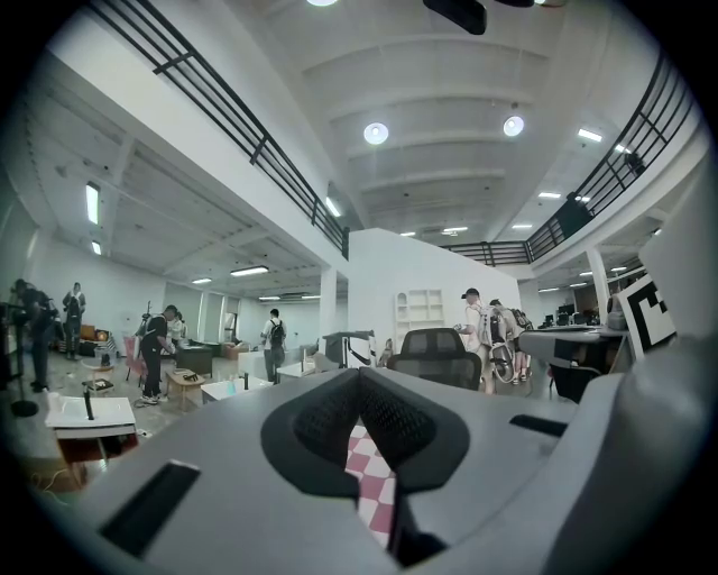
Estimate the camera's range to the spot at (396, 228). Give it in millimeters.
roughly 8551 mm

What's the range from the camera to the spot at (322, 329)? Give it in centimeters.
roughly 308.3 cm

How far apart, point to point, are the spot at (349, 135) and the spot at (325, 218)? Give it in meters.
roughly 2.950 m

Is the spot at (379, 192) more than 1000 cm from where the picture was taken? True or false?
false

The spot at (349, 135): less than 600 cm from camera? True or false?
true

